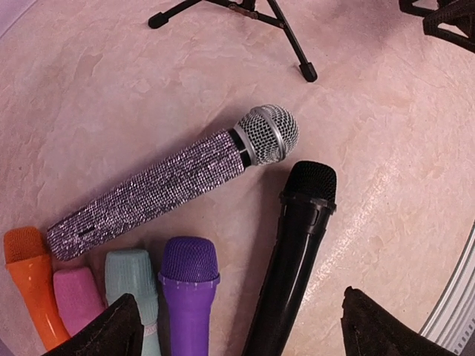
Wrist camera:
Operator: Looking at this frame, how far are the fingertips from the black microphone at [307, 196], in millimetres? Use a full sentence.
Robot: Measured at the fingertips, my distance to the black microphone at [307, 196] is 119 mm.
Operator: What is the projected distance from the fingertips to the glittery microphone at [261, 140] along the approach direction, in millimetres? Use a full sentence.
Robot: Only counting the approach direction, the glittery microphone at [261, 140] is forward of the fingertip plane by 129 mm.
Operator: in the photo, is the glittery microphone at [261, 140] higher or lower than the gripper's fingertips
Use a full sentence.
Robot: In the photo, the glittery microphone at [261, 140] appears higher than the gripper's fingertips.
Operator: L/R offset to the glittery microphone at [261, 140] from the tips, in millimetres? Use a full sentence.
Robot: The lateral offset of the glittery microphone at [261, 140] from the gripper fingertips is 17 mm to the right.
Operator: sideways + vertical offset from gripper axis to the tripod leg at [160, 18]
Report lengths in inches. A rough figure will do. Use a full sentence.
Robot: The in-plane displacement from the gripper axis to the tripod leg at [160, 18] amounts to 3 in to the left and 5 in up.
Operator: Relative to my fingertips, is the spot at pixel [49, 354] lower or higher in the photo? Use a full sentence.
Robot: The spot at pixel [49, 354] is lower in the photo.
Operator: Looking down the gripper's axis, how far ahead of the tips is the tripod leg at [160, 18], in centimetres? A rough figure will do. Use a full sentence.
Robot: Only counting the approach direction, the tripod leg at [160, 18] is forward of the fingertip plane by 23 cm.
